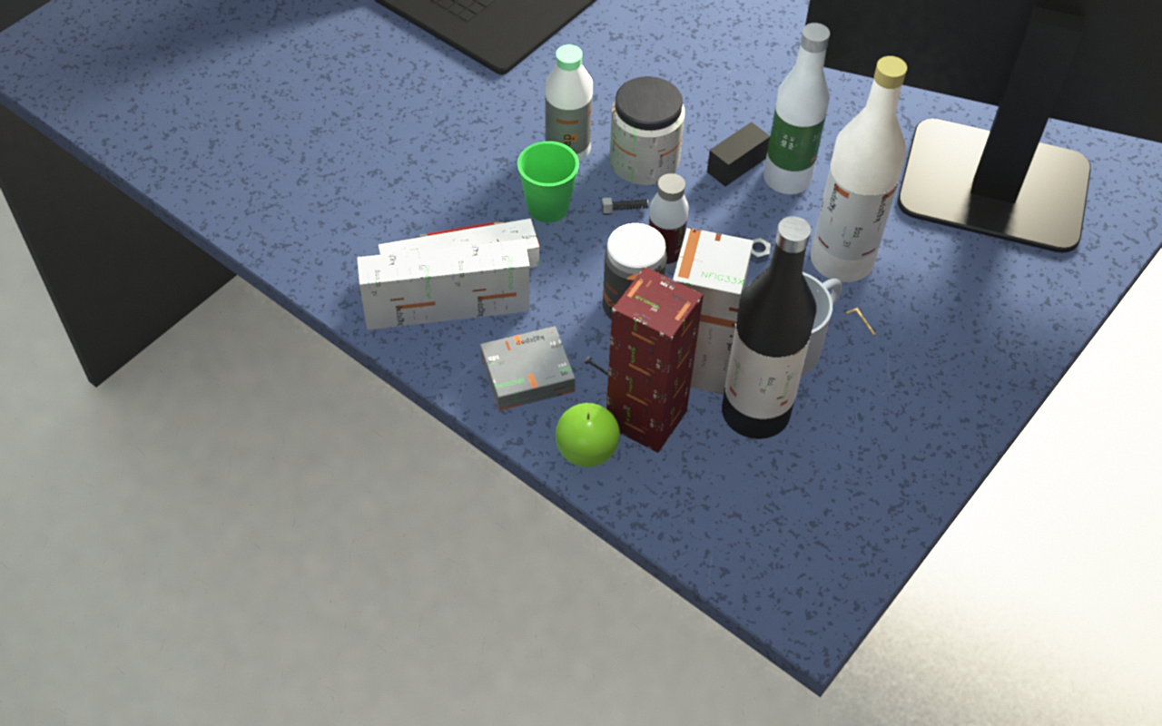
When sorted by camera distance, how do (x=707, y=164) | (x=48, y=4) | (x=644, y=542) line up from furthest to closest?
(x=48, y=4)
(x=707, y=164)
(x=644, y=542)

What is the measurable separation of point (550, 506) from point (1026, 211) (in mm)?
944

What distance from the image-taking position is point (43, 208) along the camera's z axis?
6.990 feet

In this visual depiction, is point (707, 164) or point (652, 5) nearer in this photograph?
point (707, 164)

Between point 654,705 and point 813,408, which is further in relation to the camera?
point 654,705

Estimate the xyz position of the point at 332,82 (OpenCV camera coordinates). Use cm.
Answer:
(-32.1, -36.4, 185.3)

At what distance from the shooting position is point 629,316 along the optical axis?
54.22 inches

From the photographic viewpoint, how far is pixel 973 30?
1.590 metres

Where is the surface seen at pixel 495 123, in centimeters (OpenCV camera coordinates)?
(-10.9, -30.3, 181.4)

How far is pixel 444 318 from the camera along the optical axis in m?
1.626

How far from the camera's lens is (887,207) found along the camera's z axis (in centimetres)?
158.5

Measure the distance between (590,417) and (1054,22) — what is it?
2.135 ft

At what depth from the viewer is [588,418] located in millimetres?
1479

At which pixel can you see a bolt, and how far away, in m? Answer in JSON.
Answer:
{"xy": [621, 205], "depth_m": 1.720}

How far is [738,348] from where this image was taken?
1448mm

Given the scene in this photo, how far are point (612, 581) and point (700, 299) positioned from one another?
0.963 meters

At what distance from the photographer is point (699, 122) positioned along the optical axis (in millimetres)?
1823

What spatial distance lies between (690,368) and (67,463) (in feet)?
4.322

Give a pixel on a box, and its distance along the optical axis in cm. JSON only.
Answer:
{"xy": [444, 284], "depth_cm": 157.6}
